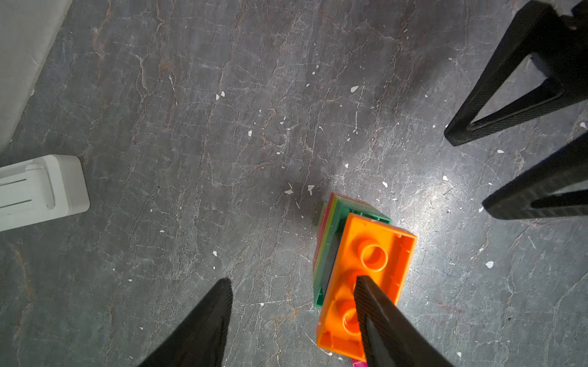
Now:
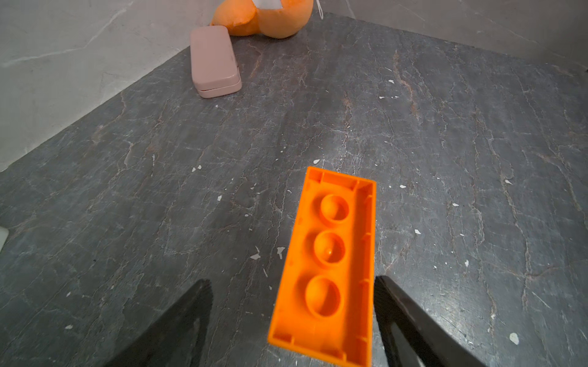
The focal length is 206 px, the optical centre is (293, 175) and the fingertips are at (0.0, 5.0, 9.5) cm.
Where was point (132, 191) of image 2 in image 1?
[164, 122]
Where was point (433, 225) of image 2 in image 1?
[465, 172]
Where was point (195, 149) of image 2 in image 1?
[213, 68]
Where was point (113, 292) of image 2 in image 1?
[182, 211]
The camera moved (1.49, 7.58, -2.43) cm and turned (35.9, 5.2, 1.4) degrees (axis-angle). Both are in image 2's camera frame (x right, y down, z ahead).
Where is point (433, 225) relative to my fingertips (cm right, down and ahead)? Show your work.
Same point in image 1: (465, 172)
Lens distortion: small
Corrected for the turn = (465, 172) rotated by (-35.9, -5.2, -1.4) degrees = (467, 309)
Shift in y = 309 - 225 = 84 px
Pixels from centre = 309 - 175 = 134 px
Depth = (focal length * move down - pixels from centre * move ahead) / shift = (206 * 7.58 - 134 * (-2.43)) / 84 = (1561.48 - (-325.62)) / 84 = 1887.1 / 84 = 22.5 cm
Right of the camera: about 15.4 cm
Down from the camera: about 5.1 cm
Offset = (right, down, depth) - fingertips = (15.4, 5.1, 22.5) - (0.0, 5.0, 9.5) = (15.4, 0.1, 13.0) cm
Between the fingers? no
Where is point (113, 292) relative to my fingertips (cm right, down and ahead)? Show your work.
Same point in image 1: (182, 211)
Lens distortion: small
Corrected for the turn = (182, 211) rotated by (-35.9, -5.2, -1.4) degrees = (103, 403)
Shift in y = 403 - 292 = 111 px
Pixels from centre = 403 - 175 = 228 px
Depth = (focal length * move down - pixels from centre * move ahead) / shift = (206 * 7.58 - 228 * (-2.43)) / 111 = (1561.48 - (-554.04)) / 111 = 2115.52 / 111 = 19.1 cm
Right of the camera: about -16.8 cm
Down from the camera: about 10.2 cm
Offset = (right, down, depth) - fingertips = (-16.8, 10.2, 19.1) - (0.0, 5.0, 9.5) = (-16.8, 5.2, 9.6) cm
Between the fingers? no
